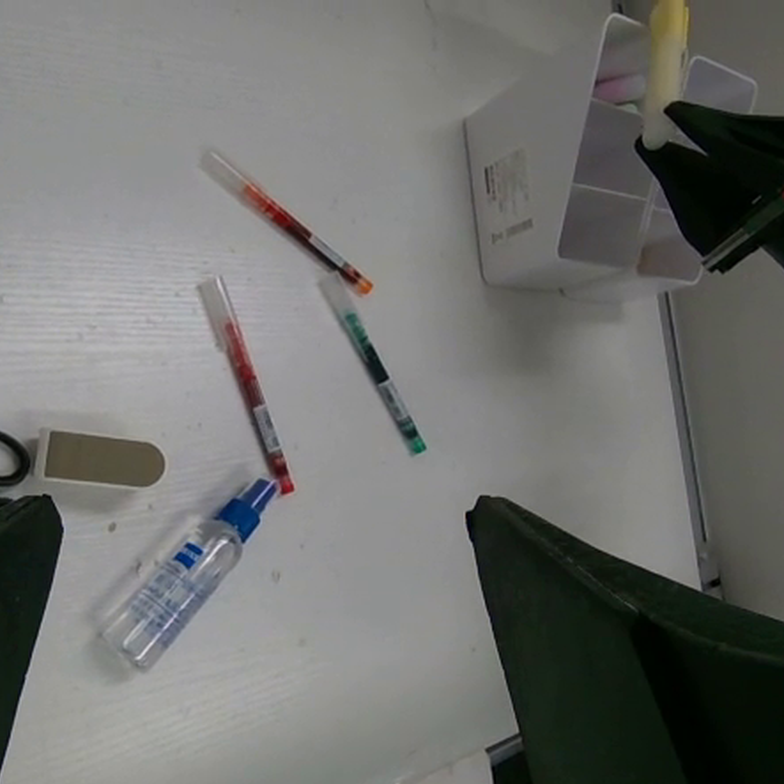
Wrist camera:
Please tell me the depth of the blue-capped bottle as seen from the camera. [inches] No need to be exact. Format: JSON
=> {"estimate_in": 14}
Please tell me the depth of the green pen as seen from the camera. [inches] No need to be exact. Format: JSON
=> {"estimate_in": 19}
How much does the blue-capped bottle measure along its longest side in inches? No need to be exact. Format: JSON
=> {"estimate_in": 5}
Is the width of the blue-capped bottle above 2.8 inches? Format: JSON
=> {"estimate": false}
how far between the blue-capped bottle at (151, 620) and the green pen at (331, 284)
[inches] No need to be exact. Format: JSON
=> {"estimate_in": 10}
